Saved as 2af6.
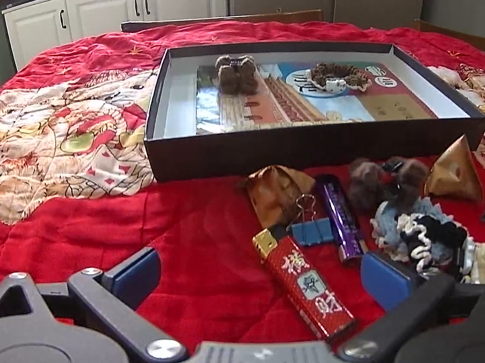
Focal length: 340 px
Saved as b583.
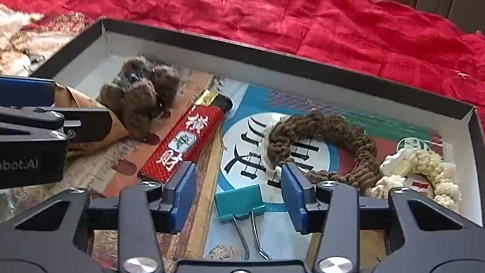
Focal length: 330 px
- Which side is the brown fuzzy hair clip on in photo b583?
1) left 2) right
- 1
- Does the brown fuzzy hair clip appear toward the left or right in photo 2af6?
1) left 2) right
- 2
